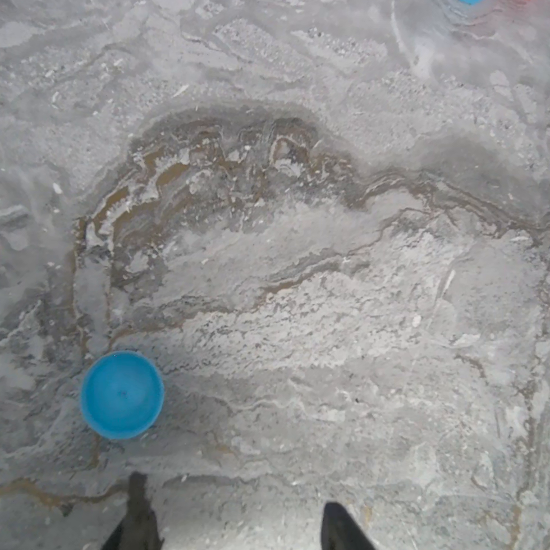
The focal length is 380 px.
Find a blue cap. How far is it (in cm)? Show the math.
Pixel: (121, 395)
Endpoints: (92, 365), (150, 424)
Size in the image = sqrt((150 - 92)^2 + (424 - 365)^2) = 83 px
Real size ≈ 2.6 cm
Distance from the camera = focal length * real size / size in the image = 380 * 2.6 / 83 = 11.9 cm
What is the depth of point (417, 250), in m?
0.167
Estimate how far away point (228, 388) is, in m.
0.139
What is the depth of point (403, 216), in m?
0.168
